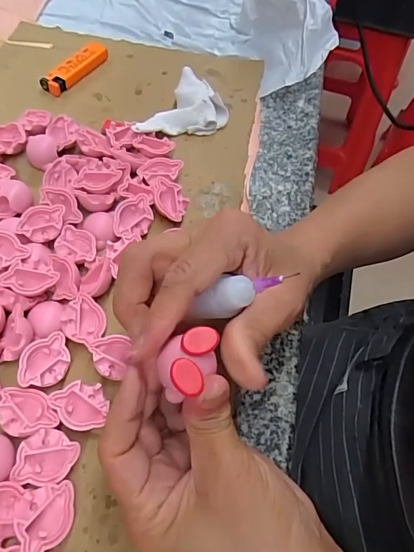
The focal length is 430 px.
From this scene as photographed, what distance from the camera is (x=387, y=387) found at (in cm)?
33.1

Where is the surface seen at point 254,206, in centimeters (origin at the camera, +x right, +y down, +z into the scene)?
(3.9, -5.9, 36.7)

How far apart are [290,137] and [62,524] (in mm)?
368

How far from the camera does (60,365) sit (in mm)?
261

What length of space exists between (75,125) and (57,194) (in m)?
0.079

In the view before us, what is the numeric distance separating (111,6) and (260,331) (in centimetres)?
48.2

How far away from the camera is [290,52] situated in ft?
1.509

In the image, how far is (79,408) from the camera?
0.249 meters

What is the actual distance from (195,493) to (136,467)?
0.030 meters

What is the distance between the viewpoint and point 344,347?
16.55 inches

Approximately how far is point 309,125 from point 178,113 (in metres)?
0.135

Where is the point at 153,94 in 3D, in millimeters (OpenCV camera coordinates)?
(-56, -185, 427)

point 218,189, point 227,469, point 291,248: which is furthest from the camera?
point 218,189

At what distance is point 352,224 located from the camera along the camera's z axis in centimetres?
30.5

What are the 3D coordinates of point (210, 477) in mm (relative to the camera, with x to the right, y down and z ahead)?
(1, 89, 190)

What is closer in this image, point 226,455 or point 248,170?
point 226,455

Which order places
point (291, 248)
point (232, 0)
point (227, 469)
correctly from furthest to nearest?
point (232, 0) → point (291, 248) → point (227, 469)

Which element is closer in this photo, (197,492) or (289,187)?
(197,492)

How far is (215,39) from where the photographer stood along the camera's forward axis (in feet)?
1.613

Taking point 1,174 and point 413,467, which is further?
point 1,174

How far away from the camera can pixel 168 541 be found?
0.632 ft

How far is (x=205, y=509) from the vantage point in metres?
0.188

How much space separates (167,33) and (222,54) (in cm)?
7.1
